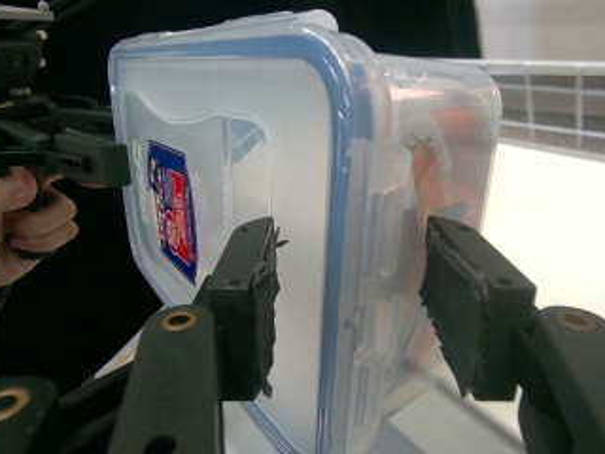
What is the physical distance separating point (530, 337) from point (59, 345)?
1.428 meters

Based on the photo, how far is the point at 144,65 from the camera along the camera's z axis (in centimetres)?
20.2

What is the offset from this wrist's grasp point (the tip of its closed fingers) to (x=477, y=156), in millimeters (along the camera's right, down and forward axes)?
(41, -28, 12)

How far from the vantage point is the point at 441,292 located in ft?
0.293

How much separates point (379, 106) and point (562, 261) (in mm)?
399

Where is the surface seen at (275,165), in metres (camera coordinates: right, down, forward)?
(-0.008, -0.017, 0.116)

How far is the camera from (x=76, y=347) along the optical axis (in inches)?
49.86

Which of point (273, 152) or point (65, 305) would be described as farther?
point (65, 305)

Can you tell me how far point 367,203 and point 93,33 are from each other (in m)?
1.202

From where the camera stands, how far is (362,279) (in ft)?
0.314

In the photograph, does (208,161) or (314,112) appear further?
(208,161)

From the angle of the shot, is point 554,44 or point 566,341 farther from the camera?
point 554,44

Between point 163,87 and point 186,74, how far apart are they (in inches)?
1.07

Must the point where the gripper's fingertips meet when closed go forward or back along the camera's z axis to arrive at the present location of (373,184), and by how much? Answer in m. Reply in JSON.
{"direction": "back", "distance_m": 0.023}

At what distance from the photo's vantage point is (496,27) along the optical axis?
5.199ft

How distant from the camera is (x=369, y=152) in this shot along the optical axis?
0.279ft

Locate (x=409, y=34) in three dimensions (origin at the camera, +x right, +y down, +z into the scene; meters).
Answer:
(0.359, -0.643, 1.359)

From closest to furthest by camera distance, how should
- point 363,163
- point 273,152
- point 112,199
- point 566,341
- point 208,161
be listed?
point 566,341, point 363,163, point 273,152, point 208,161, point 112,199

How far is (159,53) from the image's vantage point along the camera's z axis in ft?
0.613

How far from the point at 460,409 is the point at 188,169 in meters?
0.285

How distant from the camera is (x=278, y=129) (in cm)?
10.8

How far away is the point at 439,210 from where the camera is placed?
0.379 ft

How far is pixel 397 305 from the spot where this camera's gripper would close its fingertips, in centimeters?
2.0

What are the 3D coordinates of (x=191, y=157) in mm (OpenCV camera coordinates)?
(-49, -31, 185)

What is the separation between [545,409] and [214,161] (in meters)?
0.140

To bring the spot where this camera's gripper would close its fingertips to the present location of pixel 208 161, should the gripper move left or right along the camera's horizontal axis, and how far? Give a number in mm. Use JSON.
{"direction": "left", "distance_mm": 51}

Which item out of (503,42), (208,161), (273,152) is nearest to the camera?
(273,152)
